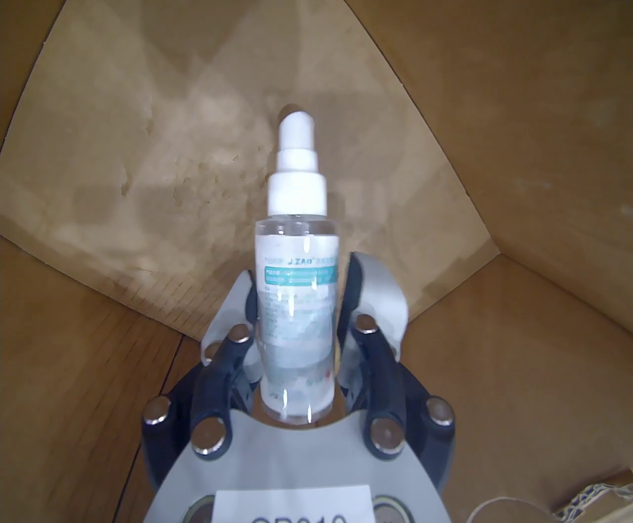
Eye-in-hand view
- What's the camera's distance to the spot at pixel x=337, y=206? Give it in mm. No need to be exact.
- Approx. 153 mm
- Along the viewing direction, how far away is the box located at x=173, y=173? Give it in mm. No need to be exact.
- Approx. 130 mm
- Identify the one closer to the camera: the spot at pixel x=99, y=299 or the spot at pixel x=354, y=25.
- The spot at pixel x=354, y=25
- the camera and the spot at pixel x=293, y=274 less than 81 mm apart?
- No
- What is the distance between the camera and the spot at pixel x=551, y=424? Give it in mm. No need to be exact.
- Approx. 116 mm
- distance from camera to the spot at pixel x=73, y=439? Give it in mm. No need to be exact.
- Approx. 101 mm
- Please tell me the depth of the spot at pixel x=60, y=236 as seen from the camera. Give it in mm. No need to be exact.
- Approx. 136 mm
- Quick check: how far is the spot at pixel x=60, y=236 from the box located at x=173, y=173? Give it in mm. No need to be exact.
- Approx. 82 mm
